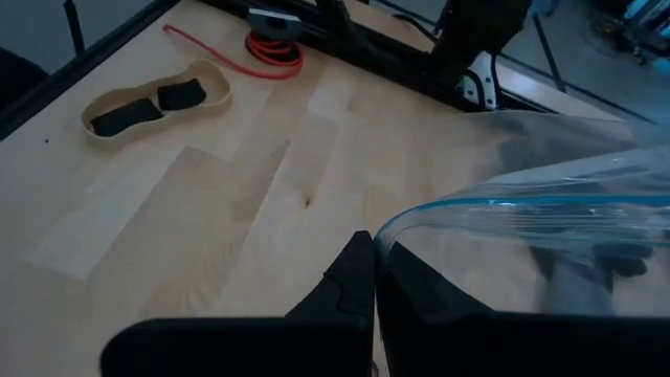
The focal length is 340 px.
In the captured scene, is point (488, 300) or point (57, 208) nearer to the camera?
point (57, 208)

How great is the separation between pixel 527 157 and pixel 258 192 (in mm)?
350

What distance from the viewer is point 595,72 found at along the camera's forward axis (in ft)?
9.873

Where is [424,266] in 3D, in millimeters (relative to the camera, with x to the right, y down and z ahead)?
(20, 18, 78)

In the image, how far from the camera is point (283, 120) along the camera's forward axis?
368 millimetres

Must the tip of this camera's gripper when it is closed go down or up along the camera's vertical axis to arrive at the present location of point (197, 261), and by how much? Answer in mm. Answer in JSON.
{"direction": "down", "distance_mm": 36}

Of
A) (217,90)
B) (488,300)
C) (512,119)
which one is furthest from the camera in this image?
(512,119)

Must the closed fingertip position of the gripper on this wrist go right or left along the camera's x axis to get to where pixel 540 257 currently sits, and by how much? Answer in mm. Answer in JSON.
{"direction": "right", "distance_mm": 208}

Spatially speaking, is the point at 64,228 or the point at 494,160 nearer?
the point at 64,228

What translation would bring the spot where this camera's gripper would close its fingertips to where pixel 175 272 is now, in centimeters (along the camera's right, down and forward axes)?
(-13.1, 4.2, 13.8)

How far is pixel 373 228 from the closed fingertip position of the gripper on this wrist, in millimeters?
215

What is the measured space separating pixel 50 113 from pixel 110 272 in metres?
0.163

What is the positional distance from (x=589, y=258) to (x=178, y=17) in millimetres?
561

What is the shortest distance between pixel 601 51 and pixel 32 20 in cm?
437.4

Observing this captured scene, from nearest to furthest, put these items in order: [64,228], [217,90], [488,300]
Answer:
[64,228]
[488,300]
[217,90]

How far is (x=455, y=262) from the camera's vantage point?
0.327 meters

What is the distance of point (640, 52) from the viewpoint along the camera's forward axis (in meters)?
3.544

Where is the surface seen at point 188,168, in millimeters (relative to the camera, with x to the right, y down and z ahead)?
(-133, -19, 300)

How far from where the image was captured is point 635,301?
0.363 meters

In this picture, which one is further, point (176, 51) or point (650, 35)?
point (650, 35)

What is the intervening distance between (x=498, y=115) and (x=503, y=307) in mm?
276

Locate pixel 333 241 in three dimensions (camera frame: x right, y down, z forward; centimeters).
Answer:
(-0.5, 4.6, 30.2)

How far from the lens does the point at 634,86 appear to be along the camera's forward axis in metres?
3.076

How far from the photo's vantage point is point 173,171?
0.964 ft

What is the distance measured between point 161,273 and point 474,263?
0.277 m

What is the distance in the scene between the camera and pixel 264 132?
0.350m

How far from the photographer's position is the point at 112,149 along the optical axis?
11.34 inches
